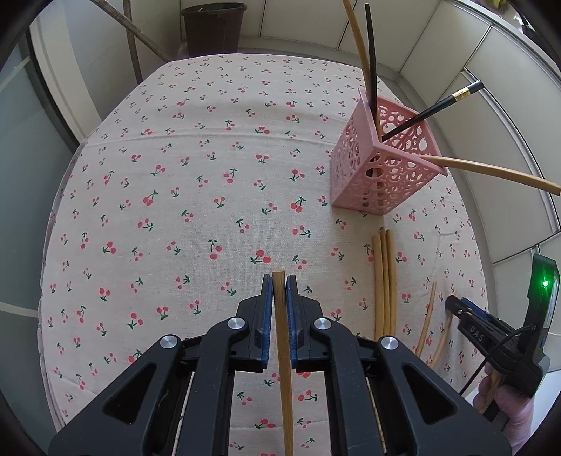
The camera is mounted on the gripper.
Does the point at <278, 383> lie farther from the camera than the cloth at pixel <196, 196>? nope
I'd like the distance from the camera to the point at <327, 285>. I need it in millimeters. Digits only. 188
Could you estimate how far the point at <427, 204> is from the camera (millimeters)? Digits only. 250
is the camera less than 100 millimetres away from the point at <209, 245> nope
